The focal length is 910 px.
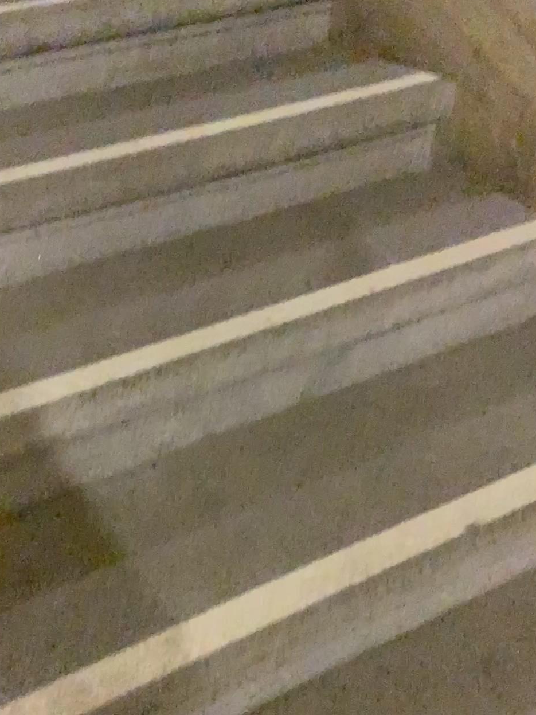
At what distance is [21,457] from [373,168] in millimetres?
791

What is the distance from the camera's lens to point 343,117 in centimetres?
150

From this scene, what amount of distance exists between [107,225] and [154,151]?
128mm

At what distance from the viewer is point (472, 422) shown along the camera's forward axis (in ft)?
4.17

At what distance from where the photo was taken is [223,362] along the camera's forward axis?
1166 millimetres

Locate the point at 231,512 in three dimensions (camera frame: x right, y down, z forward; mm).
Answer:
(-45, 193, 1125)

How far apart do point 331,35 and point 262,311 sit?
0.81 m

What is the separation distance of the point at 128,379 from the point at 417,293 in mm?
433

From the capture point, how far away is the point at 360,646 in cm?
105

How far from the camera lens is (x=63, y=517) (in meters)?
1.13

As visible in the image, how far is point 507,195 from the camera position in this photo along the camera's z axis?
60.4 inches

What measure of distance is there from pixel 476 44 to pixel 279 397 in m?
0.66

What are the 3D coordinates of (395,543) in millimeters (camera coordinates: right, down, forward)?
(148, 216, 1054)

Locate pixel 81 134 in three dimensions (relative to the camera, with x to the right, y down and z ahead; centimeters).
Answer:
(-29, -35, 144)

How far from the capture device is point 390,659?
3.68ft

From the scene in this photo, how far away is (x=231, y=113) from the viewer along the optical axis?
1.47 m

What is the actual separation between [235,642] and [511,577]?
1.50ft

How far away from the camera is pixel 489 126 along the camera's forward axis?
1503 mm
